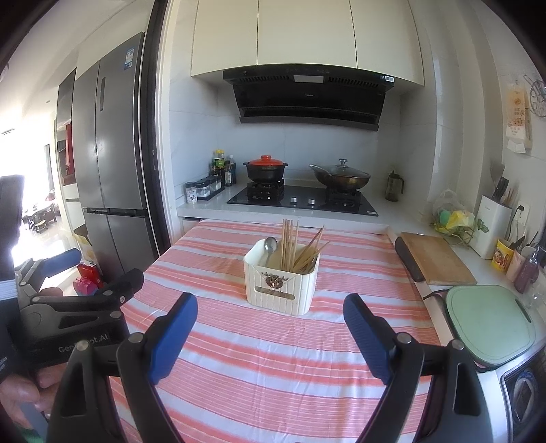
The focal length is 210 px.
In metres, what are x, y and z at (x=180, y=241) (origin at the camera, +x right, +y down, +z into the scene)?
(-0.358, 0.023, 0.792)

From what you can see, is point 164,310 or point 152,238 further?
point 152,238

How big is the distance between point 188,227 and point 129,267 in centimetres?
64.9

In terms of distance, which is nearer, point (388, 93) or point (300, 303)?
point (300, 303)

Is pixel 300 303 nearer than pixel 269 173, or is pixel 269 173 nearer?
pixel 300 303

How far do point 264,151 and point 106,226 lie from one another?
1.229 m

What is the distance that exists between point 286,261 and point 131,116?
1023mm

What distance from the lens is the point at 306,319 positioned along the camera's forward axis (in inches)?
18.16

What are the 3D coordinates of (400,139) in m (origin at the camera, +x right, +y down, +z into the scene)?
(0.868, -0.639, 1.079)

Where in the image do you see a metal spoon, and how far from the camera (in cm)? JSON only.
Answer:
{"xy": [270, 245], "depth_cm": 54.6}

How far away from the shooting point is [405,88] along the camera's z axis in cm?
78.6

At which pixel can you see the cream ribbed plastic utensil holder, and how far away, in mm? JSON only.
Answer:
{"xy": [281, 284], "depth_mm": 441}

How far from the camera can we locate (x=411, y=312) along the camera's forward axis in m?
0.437

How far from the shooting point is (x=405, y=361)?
0.199 ft

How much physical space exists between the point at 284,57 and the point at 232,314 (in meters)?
1.105

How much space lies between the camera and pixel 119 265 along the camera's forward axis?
126.8cm

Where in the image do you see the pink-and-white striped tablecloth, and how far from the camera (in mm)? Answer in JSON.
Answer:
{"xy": [273, 367], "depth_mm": 345}

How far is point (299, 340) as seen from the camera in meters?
0.404

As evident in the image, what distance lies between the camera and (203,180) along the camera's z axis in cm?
110.7

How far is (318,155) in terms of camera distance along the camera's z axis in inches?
50.99
